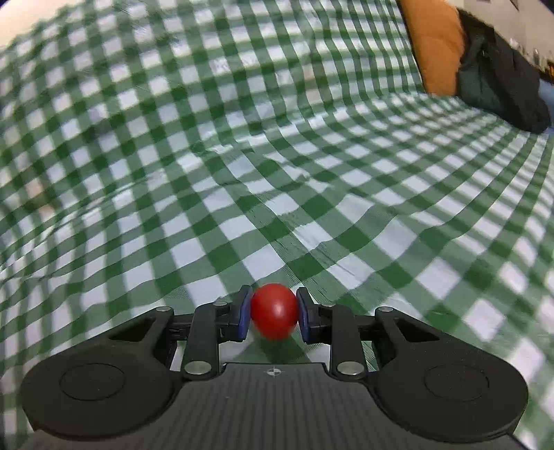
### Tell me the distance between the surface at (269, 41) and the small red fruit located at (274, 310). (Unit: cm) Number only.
52.2

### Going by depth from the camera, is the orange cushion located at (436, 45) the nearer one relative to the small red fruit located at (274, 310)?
No

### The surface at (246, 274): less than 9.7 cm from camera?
No

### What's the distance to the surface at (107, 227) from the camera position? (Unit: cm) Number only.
32.5

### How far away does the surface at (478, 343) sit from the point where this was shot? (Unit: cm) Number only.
13.9

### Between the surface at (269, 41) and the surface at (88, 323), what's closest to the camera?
surface at (88, 323)

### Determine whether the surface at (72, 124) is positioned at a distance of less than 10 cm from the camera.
No

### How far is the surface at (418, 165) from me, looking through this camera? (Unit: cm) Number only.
33.9

